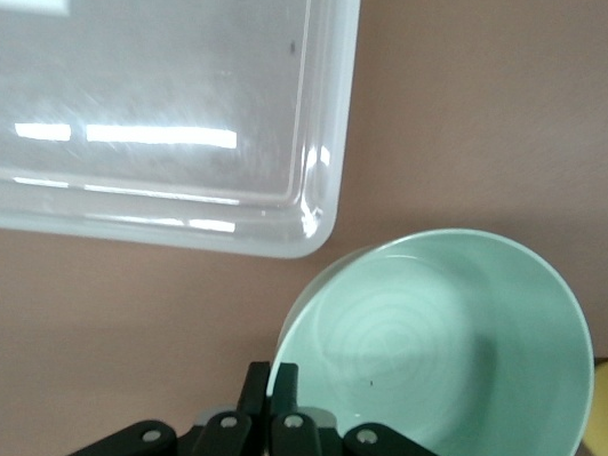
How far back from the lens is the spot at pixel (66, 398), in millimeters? The spot at pixel (66, 398) sits about 246 mm away.
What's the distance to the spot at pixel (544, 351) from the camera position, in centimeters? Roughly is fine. It's 17 cm away.
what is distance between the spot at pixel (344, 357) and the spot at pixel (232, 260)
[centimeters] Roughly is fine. ~8 cm
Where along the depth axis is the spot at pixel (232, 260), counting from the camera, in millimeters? Roughly 240 mm from the viewpoint.
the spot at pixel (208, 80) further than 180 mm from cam yep
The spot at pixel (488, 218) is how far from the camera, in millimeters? The spot at pixel (488, 218) sits about 242 mm away.
